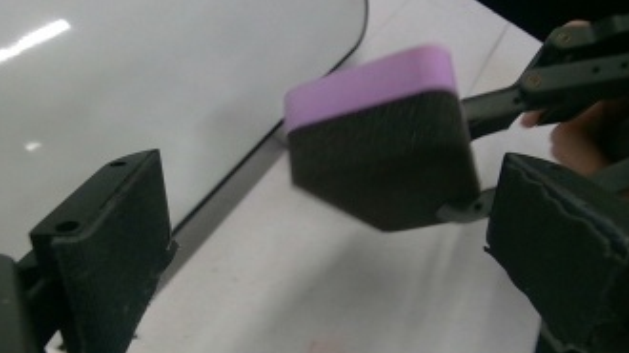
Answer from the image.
the purple-and-black eraser @ (380, 142) span across = 0.059 meters
the purple-and-black eraser @ (380, 142) distance from lens = 0.135 meters
the purple eraser @ (416, 71) distance from lens = 0.134 meters
